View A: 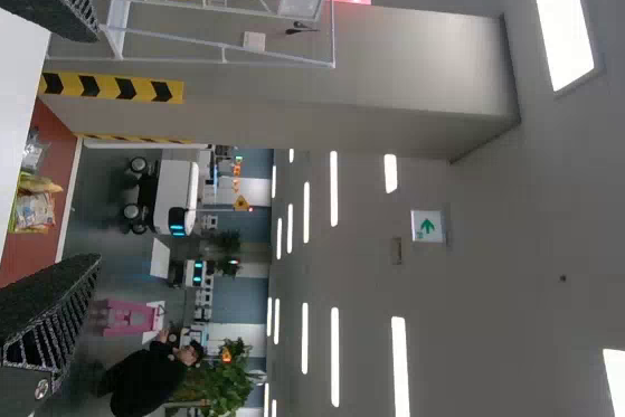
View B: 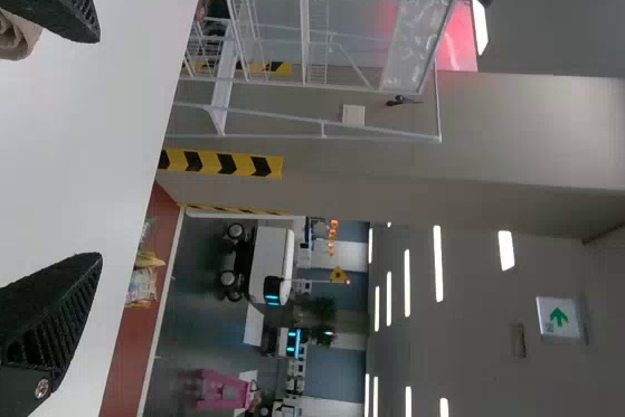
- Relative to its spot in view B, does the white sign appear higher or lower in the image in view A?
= higher
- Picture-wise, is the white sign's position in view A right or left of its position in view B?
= left
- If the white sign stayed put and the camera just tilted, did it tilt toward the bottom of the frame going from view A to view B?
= no
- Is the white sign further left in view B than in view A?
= no
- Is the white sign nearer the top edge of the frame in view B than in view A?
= no
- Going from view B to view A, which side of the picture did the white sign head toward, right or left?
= left
